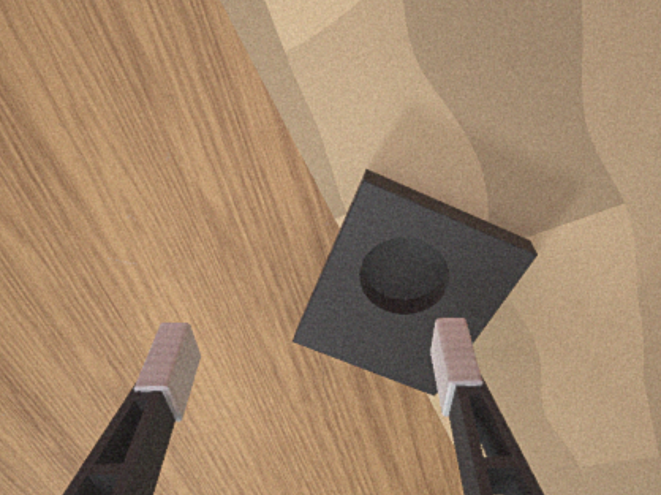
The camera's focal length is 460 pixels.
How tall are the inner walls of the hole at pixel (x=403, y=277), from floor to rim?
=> 0.011 m
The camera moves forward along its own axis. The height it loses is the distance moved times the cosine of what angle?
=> 28°
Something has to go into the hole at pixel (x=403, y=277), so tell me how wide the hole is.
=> 0.034 m
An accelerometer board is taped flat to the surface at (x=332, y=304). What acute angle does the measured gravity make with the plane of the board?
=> 90°
